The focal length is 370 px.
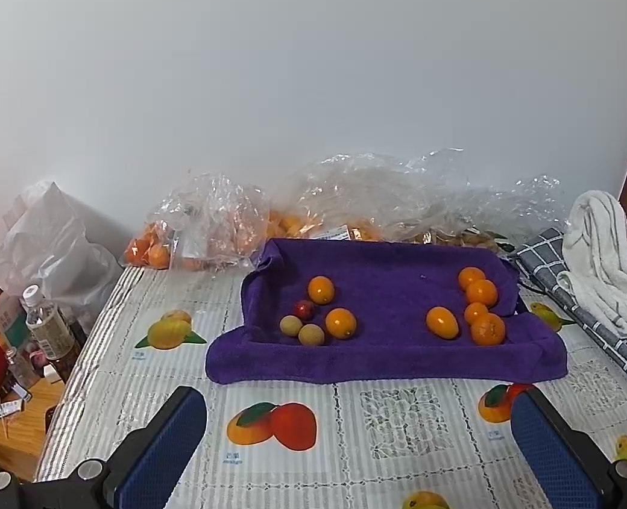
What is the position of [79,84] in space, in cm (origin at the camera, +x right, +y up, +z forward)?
(-40.8, 29.7, 49.5)

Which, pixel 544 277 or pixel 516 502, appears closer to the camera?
pixel 516 502

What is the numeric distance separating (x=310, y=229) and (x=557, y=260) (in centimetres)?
38.6

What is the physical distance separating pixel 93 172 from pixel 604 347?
2.814 ft

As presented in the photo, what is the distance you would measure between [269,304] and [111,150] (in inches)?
16.23

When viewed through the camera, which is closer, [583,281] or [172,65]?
[583,281]

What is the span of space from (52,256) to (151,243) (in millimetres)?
181

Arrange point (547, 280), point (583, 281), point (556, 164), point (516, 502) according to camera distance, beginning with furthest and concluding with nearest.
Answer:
point (556, 164) > point (547, 280) > point (583, 281) > point (516, 502)

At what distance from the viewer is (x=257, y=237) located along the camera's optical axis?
1.689 ft

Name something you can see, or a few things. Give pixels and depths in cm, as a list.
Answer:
- purple towel [388,289]: 48.1 cm
- red fruit [305,309]: 42.1 cm

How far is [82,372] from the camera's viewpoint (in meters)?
0.35

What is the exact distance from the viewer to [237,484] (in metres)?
0.26

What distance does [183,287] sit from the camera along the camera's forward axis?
48.5cm

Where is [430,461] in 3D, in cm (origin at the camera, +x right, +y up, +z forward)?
(9.9, -18.0, 27.6)

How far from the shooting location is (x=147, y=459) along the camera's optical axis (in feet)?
0.23

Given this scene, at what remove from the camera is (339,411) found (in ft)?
1.07

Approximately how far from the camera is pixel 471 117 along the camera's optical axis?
1.772ft

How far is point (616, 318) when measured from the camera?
0.36 m
